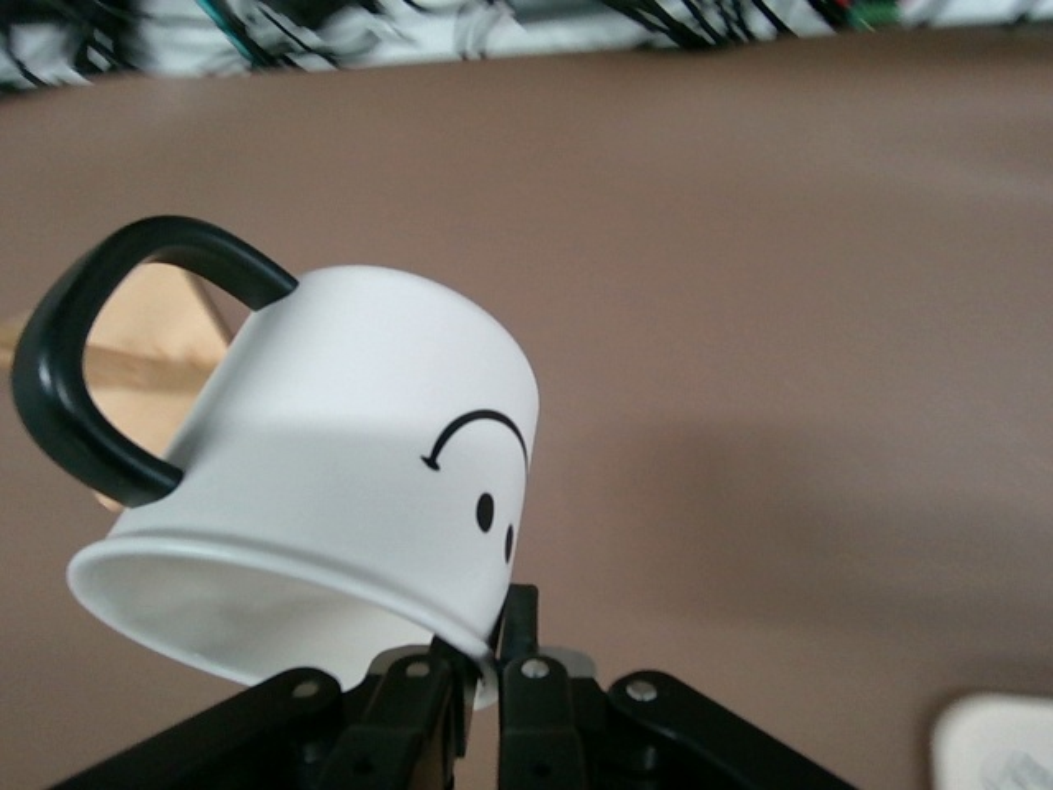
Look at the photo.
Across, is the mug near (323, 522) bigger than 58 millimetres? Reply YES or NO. YES
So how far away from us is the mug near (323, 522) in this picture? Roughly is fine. Approx. 11 centimetres
